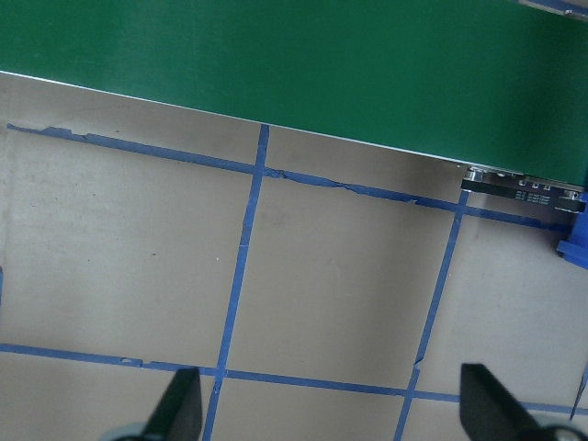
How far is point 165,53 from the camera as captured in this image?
0.35 metres

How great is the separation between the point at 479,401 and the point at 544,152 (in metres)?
0.36

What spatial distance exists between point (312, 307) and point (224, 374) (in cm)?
13.1

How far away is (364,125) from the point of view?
15.20 inches

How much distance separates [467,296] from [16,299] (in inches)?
20.08

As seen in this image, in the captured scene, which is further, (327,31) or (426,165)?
(426,165)

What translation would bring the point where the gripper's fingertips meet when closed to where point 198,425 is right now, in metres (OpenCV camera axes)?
(-0.044, 0.011, -0.017)

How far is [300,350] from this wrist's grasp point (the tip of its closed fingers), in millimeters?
360

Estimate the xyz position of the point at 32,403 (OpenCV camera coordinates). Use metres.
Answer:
(-0.299, 0.208, 0.481)

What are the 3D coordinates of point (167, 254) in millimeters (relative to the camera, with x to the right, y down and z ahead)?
(-139, 37, 464)

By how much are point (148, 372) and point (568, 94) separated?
527 mm

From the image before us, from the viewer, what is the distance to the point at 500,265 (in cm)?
51.6

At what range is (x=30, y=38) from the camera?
0.34 meters

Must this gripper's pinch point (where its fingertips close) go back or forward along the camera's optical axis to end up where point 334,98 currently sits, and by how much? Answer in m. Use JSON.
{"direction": "forward", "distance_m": 0.218}

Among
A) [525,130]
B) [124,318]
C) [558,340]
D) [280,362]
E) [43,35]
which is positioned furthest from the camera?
[558,340]

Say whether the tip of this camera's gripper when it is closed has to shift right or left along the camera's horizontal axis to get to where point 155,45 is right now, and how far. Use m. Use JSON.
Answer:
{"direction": "left", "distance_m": 0.127}

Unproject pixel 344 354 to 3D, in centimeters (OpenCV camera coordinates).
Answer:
(5.9, 16.1, 51.5)

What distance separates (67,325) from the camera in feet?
1.53

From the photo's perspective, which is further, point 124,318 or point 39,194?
point 124,318

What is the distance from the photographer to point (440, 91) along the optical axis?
39.0 centimetres

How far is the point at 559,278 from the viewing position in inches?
20.86

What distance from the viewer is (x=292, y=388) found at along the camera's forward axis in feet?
1.69

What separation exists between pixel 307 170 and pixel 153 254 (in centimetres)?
19.0

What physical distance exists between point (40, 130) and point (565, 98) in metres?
0.51

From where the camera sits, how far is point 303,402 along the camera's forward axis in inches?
20.54

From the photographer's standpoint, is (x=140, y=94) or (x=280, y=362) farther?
(x=280, y=362)

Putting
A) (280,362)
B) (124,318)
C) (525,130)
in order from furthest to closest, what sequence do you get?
(280,362) > (124,318) > (525,130)
